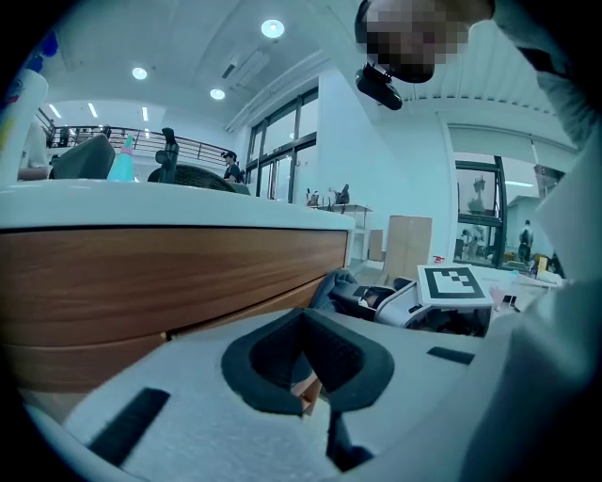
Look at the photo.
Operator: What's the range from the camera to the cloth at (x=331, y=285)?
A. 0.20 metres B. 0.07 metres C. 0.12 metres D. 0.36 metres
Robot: A.
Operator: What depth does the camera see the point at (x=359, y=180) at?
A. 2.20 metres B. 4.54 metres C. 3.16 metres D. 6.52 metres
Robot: A.
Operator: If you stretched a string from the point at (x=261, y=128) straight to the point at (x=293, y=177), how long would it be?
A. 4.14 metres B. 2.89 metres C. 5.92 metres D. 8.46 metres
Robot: B.
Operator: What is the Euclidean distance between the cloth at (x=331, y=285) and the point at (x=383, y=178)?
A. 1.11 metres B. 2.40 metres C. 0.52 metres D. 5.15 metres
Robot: B.
